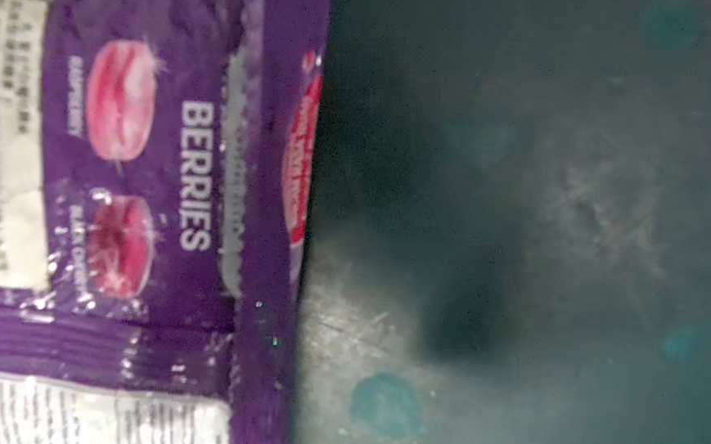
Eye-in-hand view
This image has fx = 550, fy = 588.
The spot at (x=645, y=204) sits 4 inches from the camera.
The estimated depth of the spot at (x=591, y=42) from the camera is 4 inches.
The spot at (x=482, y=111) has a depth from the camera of 4 inches.
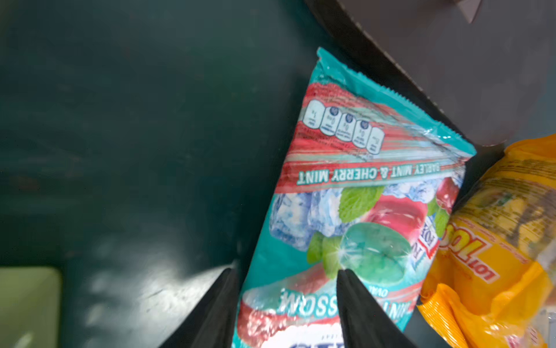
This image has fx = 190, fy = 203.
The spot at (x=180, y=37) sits 3 inches from the camera.
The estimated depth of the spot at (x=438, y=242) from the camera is 5 inches.
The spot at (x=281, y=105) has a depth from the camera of 4 inches.
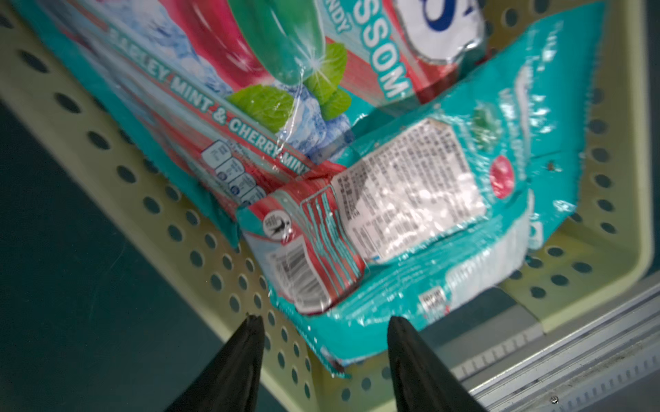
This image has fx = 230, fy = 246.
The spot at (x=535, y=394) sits 11 inches from the camera.
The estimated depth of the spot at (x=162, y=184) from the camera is 4 inches.
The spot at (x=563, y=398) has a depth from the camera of 11 inches.
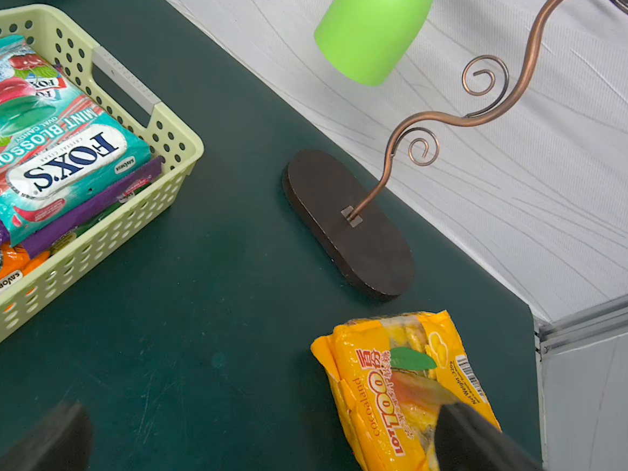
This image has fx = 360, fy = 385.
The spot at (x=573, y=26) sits 17 inches from the camera.
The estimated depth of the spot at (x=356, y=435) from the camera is 13 inches.
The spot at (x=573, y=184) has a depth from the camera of 21 inches.
